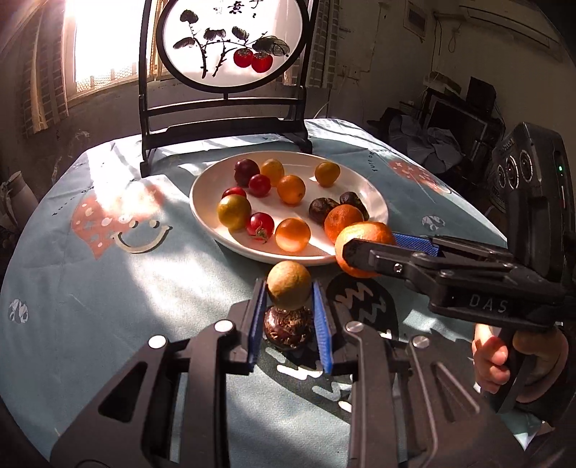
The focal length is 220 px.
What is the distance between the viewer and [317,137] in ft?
1.849

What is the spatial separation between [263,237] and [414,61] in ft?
5.755

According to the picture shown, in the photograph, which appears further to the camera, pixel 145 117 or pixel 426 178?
pixel 426 178

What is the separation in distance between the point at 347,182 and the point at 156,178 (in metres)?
0.313

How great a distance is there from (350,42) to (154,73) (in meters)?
1.046

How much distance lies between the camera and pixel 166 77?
2.269 feet

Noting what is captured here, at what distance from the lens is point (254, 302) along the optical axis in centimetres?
9.6

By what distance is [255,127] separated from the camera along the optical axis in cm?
45.0

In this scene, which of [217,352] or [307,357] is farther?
[307,357]

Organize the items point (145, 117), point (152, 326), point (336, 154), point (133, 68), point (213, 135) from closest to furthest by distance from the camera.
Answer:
point (152, 326) < point (145, 117) < point (213, 135) < point (336, 154) < point (133, 68)

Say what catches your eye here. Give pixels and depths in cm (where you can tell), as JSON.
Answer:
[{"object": "dark wrinkled fruit", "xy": [288, 329], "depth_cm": 15.5}, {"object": "tabletop", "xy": [90, 288]}, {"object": "white plate", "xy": [374, 202], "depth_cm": 29.7}, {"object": "mandarin", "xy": [364, 234], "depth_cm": 14.5}, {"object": "small tan-brown round fruit", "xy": [289, 290], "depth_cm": 11.3}]

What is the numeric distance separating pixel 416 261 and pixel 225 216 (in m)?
0.186

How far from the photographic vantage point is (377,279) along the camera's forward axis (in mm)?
223

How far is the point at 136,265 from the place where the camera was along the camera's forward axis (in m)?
0.193

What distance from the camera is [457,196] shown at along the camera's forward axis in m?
0.419

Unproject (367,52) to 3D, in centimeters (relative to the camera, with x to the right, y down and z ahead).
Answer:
(48.3, -107.2, 97.0)

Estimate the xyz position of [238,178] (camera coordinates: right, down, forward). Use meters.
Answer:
(-0.071, -0.072, 0.308)

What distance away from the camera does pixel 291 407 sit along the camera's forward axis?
0.123m
